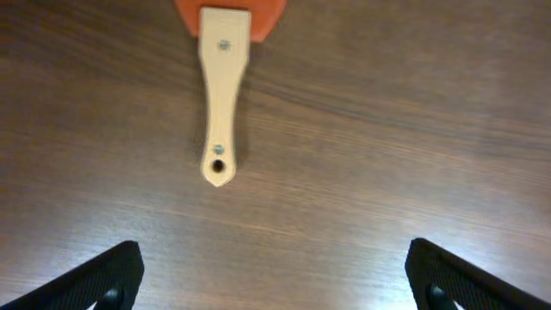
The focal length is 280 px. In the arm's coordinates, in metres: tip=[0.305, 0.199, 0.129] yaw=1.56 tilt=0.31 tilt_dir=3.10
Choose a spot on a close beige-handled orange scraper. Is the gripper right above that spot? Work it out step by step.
Close beige-handled orange scraper: pixel (228, 22)
Spot straight below the gripper: (273, 171)
Gap right in the picture ≈ -0.033 m
Gap up in the picture ≈ 0.111 m
Picture right, in the arm's axes = (cos(yaw), sin(yaw)) = (cos(1.56), sin(1.56)) = (0.011, 1.000)
Picture up, in the arm's axes = (-sin(yaw), cos(yaw)) = (-1.000, 0.011)
Move = gap right × picture right + gap up × picture up = -0.033 × (0.011, 1.000) + 0.111 × (-1.000, 0.011) = (-0.111, -0.032) m
Goal = tip + move = (0.305, 0.199) + (-0.111, -0.032) = (0.194, 0.167) m
Length of the move = √((-0.111)² + (-0.032)²) = 0.116 m
Lined up (within 0.02 m)? 0.116 ≥ 0.02, so no
